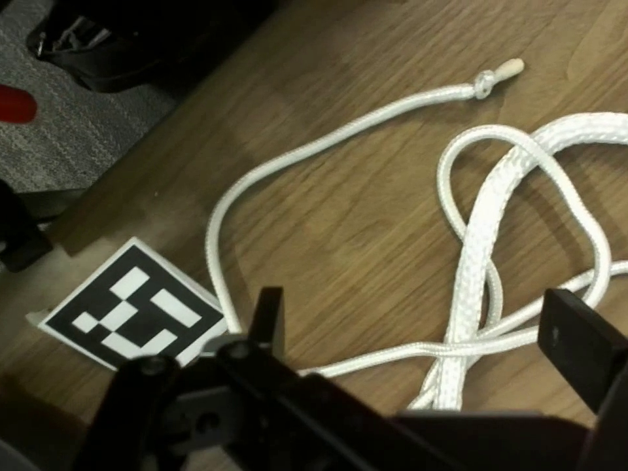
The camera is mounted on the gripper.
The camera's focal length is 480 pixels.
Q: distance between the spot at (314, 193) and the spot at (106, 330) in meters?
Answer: about 0.128 metres
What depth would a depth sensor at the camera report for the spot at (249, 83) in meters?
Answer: about 0.239 metres
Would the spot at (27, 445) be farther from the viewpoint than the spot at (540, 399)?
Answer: no
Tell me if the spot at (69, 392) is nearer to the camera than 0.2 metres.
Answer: no
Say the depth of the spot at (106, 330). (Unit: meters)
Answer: about 0.248 metres
